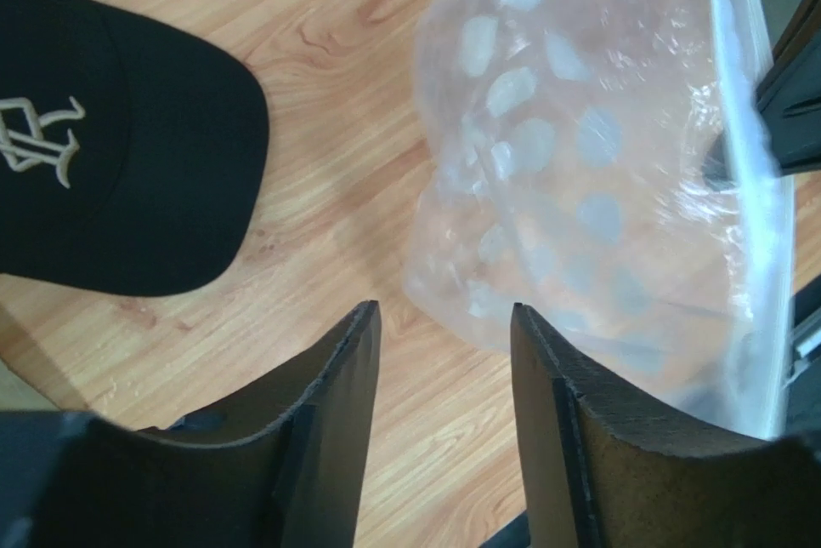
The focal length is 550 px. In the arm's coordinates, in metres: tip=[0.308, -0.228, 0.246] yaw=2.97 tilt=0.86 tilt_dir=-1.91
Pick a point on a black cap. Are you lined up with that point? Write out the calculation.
Black cap: at (83, 125)
Spot straight below the gripper: (380, 264)
Gap right in the picture ≈ -0.159 m
Gap up in the picture ≈ 0.076 m
Picture right, in the arm's axes = (cos(yaw), sin(yaw)) = (cos(2.97), sin(2.97)) = (-0.985, 0.171)
Picture up, in the arm's axes = (-sin(yaw), cos(yaw)) = (-0.171, -0.985)
Move = gap right * picture right + gap up * picture up = -0.159 * (-0.985, 0.171) + 0.076 * (-0.171, -0.985) = (0.144, -0.102) m
New position = tip + move = (0.308, -0.228) + (0.144, -0.102) = (0.452, -0.330) m
Distance to move = sqrt(0.144^2 + (-0.102)^2) = 0.176 m
Lined up (within 0.02 m)? 0.176 >= 0.02, so no
